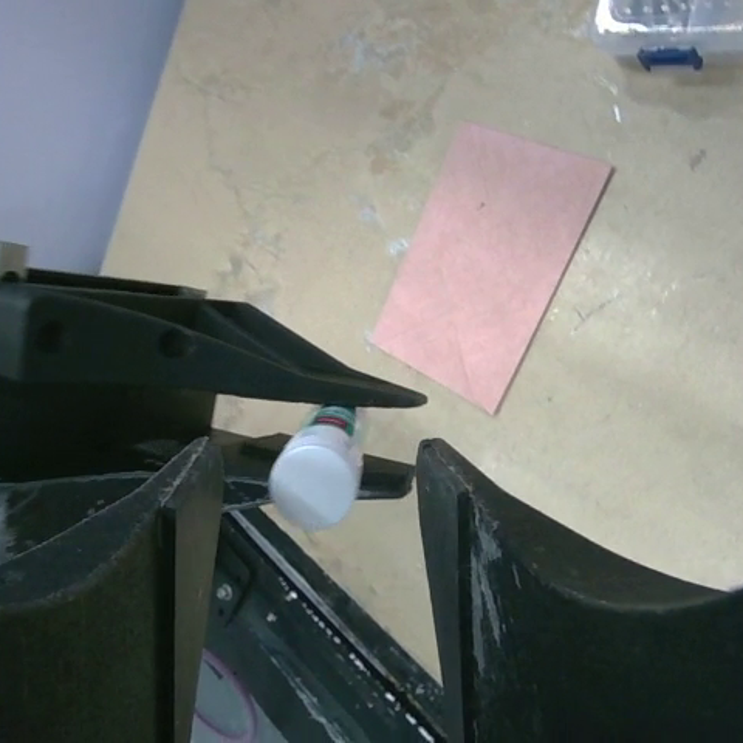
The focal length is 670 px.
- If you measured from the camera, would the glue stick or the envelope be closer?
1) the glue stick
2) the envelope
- 1) the glue stick
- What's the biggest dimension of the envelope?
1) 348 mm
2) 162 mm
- 2) 162 mm
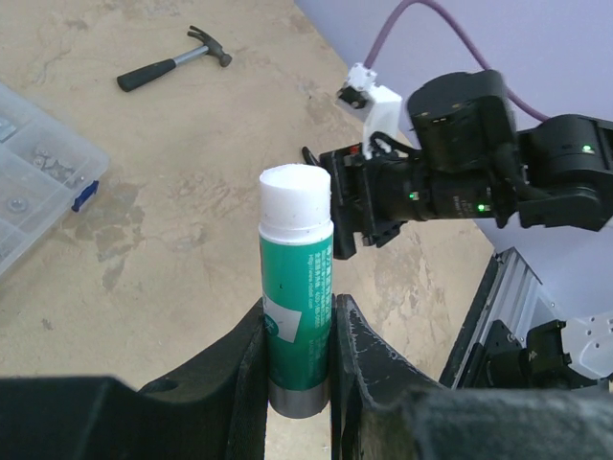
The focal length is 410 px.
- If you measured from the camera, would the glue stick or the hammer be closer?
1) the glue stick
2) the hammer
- 1) the glue stick
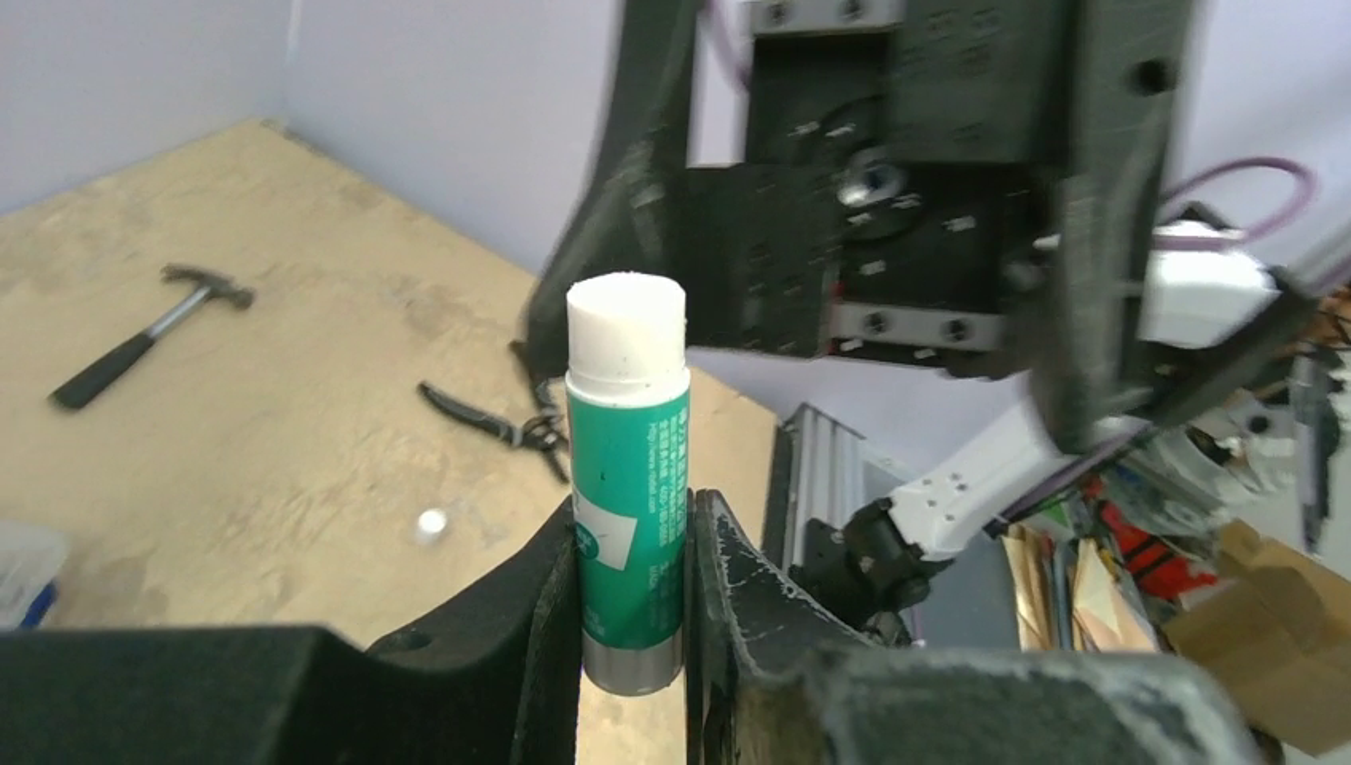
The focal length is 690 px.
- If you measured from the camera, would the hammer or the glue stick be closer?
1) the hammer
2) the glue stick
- 2) the glue stick
